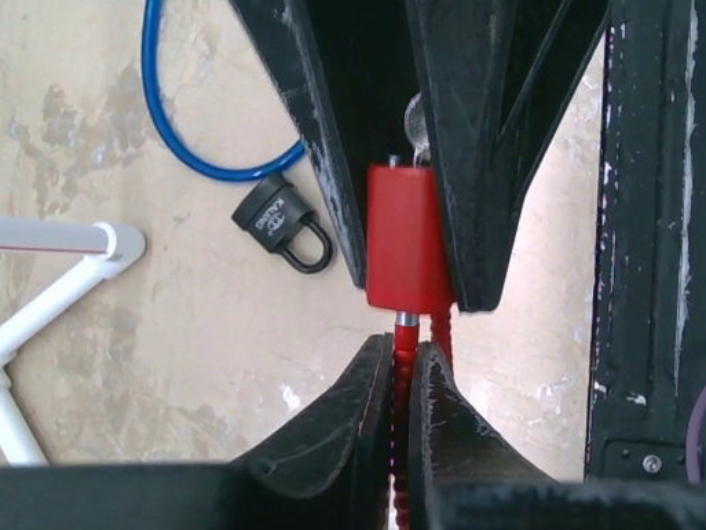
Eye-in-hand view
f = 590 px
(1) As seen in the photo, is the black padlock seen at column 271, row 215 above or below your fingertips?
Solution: The black padlock seen at column 271, row 215 appears above the fingertips in the photo.
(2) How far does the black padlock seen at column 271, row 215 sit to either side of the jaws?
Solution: Around 12.9 cm left.
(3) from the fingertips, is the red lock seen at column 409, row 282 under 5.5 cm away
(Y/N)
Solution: Y
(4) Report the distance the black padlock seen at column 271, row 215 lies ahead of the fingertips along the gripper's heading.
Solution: 27.2 cm or so.
